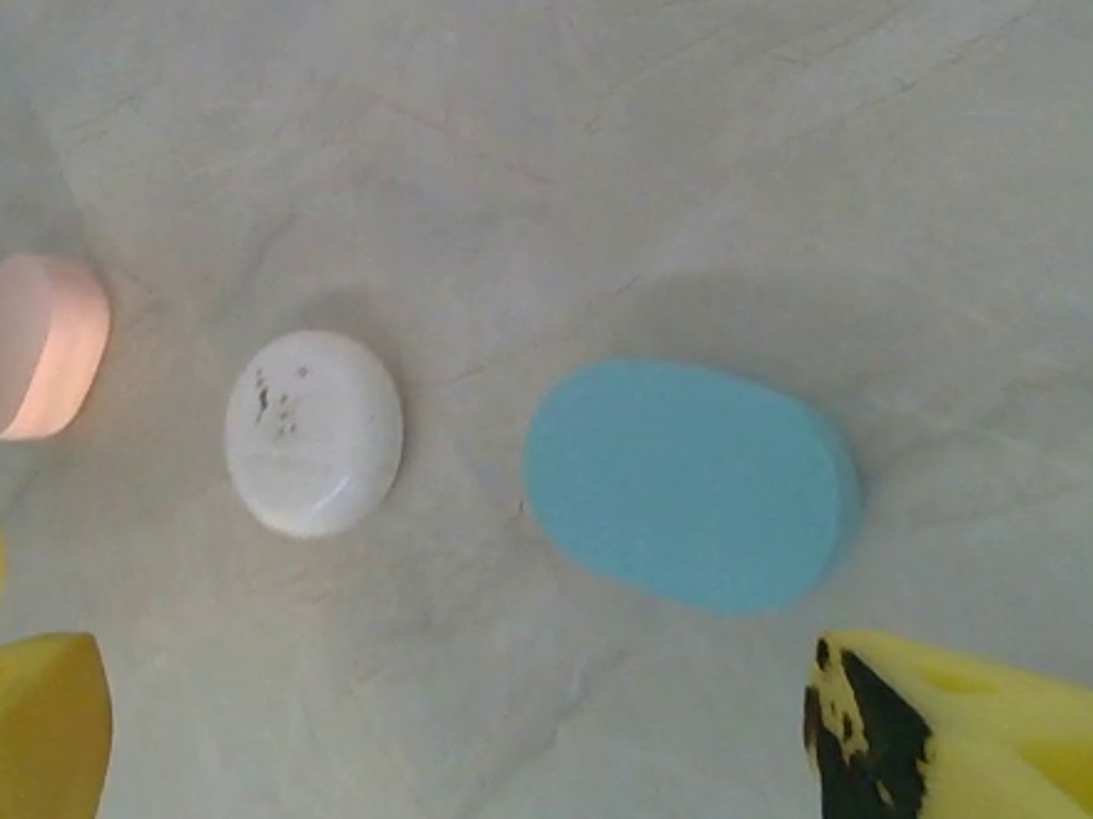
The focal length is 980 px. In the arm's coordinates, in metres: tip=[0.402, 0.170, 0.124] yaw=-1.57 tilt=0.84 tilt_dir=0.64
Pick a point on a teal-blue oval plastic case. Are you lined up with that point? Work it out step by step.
Teal-blue oval plastic case: pixel (693, 481)
Spot straight below the gripper: (740, 600)
Error right in the picture ≈ -0.007 m
Error up in the picture ≈ 0.020 m
Picture right, in the arm's axes = (cos(yaw), sin(yaw)) = (cos(-1.57), sin(-1.57)) = (0.001, -1.000)
Picture up, in the arm's axes = (-sin(yaw), cos(yaw)) = (1.000, 0.001)
Move = error right × picture right + error up × picture up = -0.007 × (0.001, -1.000) + 0.020 × (1.000, 0.001) = (0.020, 0.007) m
Target = tip + move = (0.402, 0.170) + (0.020, 0.007) = (0.422, 0.177) m
Distance to move = √(0.020² + 0.007²) = 0.021 m
Lined up (within 0.02 m)? 0.021 ≥ 0.02, so no
